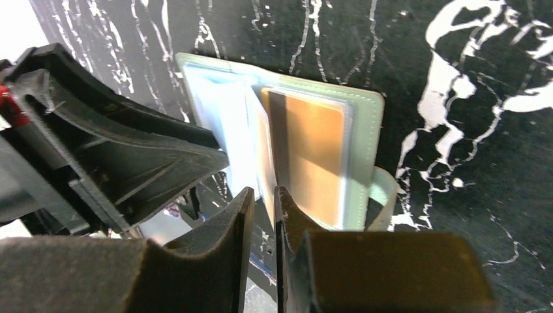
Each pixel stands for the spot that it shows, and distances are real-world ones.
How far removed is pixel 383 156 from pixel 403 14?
65 millimetres

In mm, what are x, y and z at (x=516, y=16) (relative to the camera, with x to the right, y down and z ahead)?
(74, -44, 87)

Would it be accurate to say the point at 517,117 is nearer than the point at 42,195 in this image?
Yes

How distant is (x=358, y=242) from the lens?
0.033 meters

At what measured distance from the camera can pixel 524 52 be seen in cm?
9.0

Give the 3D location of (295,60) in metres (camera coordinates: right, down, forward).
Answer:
(0.010, -0.053, 0.150)

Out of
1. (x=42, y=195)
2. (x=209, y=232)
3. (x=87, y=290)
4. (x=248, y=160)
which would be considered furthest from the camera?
(x=248, y=160)

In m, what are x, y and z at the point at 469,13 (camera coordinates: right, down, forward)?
(0.065, -0.049, 0.094)

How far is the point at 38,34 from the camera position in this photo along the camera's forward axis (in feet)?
1.527

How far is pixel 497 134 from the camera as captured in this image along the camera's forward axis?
0.105 meters

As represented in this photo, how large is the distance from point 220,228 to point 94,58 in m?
0.373

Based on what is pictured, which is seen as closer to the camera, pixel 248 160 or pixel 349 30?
pixel 349 30

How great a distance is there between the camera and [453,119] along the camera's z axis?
0.370 ft

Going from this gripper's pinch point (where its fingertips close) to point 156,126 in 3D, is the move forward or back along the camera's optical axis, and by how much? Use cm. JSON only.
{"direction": "forward", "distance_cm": 4.8}

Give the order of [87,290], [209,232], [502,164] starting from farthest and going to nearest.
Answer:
1. [502,164]
2. [209,232]
3. [87,290]

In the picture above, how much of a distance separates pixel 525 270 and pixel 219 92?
18.9cm

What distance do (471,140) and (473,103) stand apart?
0.016 meters

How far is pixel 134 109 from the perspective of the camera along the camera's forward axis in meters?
0.188

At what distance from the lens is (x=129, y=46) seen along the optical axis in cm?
27.2

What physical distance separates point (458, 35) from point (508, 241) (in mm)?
91

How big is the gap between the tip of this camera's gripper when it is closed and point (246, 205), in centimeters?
3.6

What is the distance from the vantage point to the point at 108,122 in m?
0.151

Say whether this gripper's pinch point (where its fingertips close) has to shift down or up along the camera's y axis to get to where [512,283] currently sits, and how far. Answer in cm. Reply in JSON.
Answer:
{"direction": "down", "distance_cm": 4.0}

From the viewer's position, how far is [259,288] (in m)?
0.360

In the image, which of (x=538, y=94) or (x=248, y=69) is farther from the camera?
(x=248, y=69)

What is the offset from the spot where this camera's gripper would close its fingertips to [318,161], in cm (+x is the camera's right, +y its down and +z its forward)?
(3.2, -1.6, 1.8)

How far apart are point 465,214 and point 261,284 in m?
0.274
